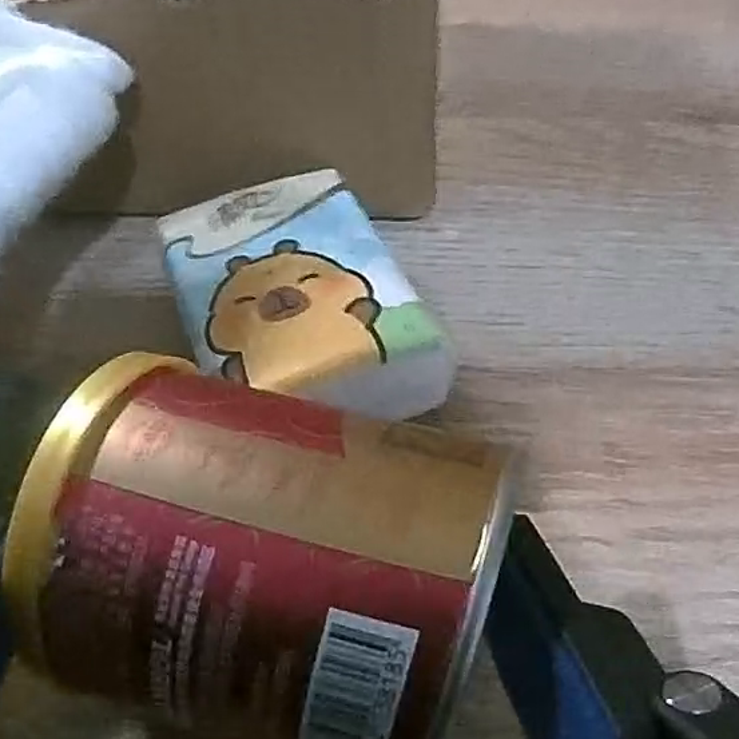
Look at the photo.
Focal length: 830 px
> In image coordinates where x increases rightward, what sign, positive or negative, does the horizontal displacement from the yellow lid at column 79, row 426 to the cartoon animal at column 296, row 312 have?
Positive
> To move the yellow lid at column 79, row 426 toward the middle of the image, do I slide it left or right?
Right
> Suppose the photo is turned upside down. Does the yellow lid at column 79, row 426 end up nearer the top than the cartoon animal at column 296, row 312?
Yes
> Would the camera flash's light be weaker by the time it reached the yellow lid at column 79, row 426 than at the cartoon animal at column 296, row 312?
No
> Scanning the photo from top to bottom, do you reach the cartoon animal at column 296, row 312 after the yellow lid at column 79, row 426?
No
